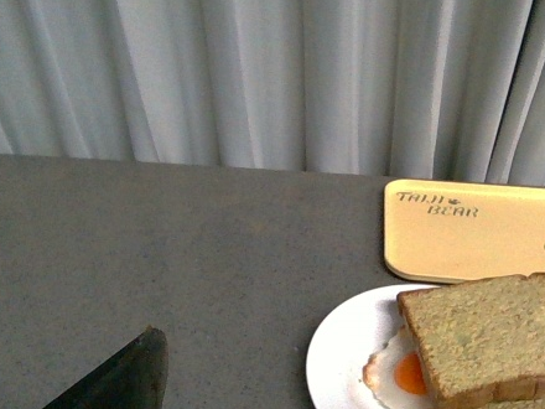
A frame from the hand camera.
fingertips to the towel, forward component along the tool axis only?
I can't find the towel in this picture.
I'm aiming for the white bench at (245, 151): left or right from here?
The camera can't see the white bench from here.
